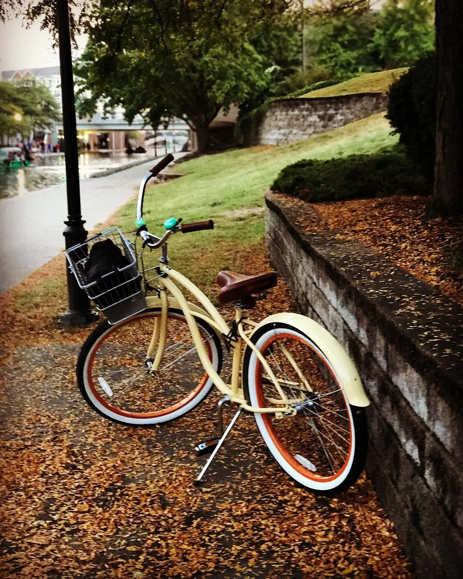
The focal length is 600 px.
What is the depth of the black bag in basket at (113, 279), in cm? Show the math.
Opposite edges: (94, 243), (122, 300)
True span ≈ 31.1 cm
Span in the image = √((122 - 94)² + (300 - 243)²) = 64 px
Distance = focal length × true span / span in the image = 600 × 31.1 / 64 = 291.6 cm
